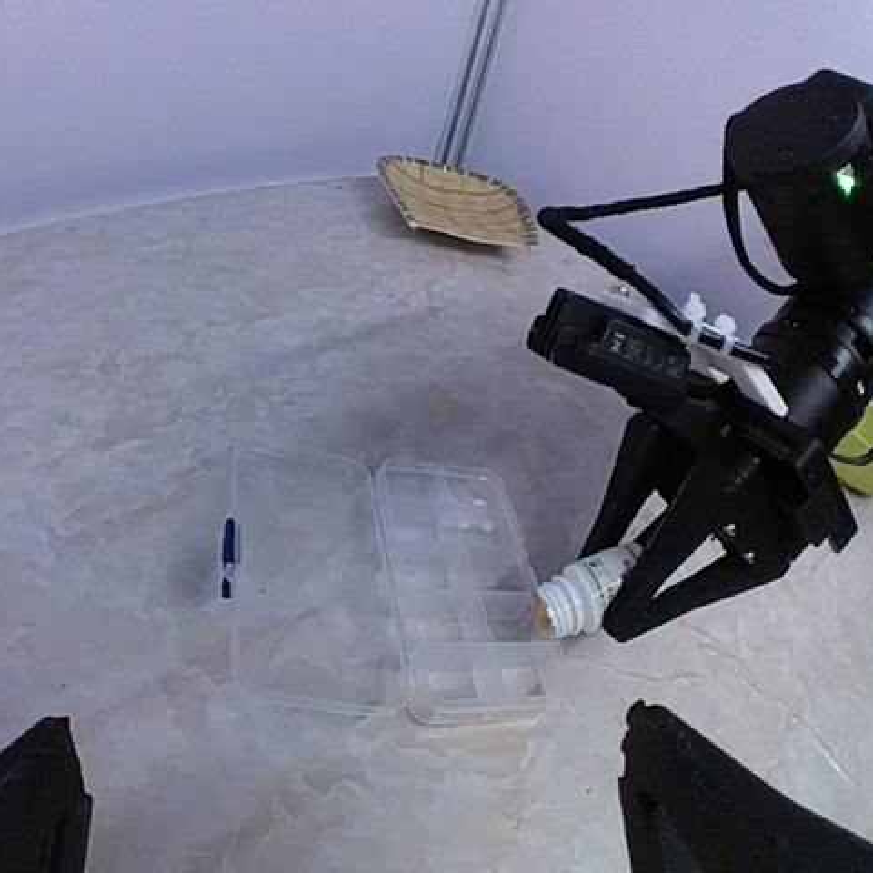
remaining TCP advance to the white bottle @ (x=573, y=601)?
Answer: 4.6 inches
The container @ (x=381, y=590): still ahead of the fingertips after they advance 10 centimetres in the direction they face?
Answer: yes
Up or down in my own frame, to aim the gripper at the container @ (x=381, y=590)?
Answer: down
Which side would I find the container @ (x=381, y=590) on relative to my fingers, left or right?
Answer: right
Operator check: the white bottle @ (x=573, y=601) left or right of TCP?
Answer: right
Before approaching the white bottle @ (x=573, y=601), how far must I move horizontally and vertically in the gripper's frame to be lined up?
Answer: 3.4 inches to the right, then 2.8 inches down
